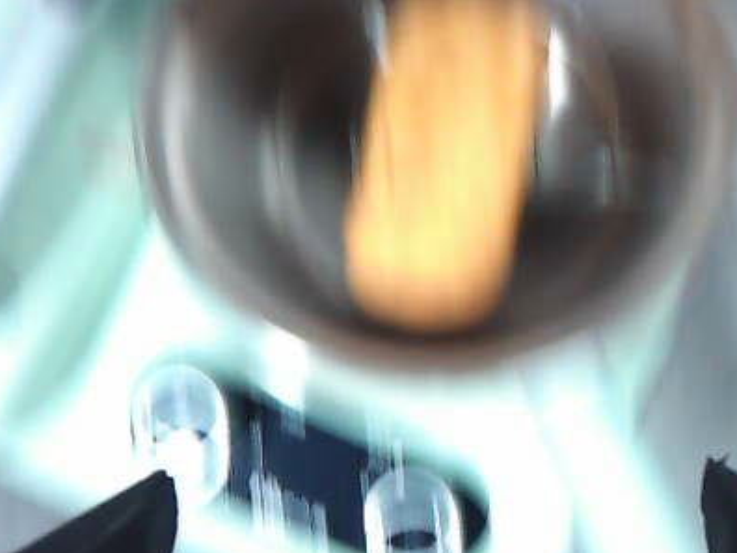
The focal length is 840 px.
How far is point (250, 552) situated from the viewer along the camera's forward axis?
30.1cm

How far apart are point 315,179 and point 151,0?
0.077 m

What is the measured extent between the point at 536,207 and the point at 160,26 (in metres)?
0.110

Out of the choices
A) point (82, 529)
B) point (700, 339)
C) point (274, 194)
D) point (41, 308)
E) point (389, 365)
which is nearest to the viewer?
point (82, 529)

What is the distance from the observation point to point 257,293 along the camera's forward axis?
221 mm

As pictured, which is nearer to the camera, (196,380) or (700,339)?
(196,380)

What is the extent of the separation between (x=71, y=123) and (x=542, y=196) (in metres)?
0.145

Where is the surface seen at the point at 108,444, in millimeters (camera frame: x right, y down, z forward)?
(-92, 60, 307)

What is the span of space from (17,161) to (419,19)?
12.1 cm

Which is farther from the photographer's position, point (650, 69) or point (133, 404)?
point (133, 404)

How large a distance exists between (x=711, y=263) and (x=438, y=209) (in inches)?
6.76

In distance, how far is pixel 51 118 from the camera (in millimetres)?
260

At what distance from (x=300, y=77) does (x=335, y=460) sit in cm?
13.4

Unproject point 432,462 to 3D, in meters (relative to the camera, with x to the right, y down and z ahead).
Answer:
(0.022, 0.064, 0.287)

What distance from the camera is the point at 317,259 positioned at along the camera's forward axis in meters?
0.240

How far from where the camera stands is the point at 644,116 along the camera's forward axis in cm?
22.6

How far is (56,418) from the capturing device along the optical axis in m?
0.310

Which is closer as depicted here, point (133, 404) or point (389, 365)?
point (389, 365)

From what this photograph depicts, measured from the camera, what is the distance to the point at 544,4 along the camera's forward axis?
0.715 ft

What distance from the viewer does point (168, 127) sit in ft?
0.727

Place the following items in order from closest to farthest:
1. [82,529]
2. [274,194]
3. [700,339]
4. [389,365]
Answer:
[82,529] → [389,365] → [274,194] → [700,339]

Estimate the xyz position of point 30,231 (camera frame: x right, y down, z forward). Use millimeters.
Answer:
(-104, -14, 272)

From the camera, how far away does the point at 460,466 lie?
0.950ft
